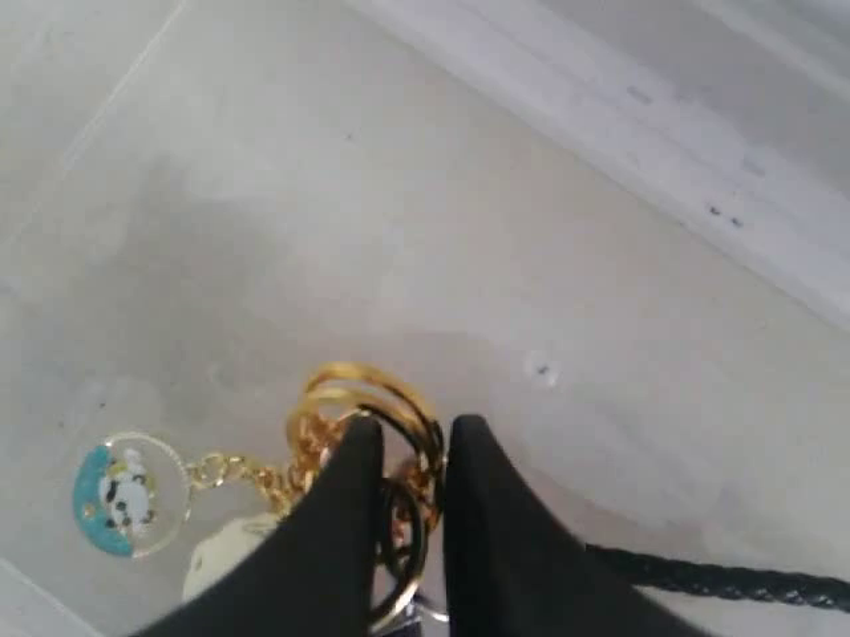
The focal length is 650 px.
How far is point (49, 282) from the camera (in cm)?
15.0
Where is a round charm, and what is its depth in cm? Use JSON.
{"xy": [130, 487], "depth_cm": 14.5}
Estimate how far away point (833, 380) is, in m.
0.14
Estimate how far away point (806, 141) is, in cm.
14.7
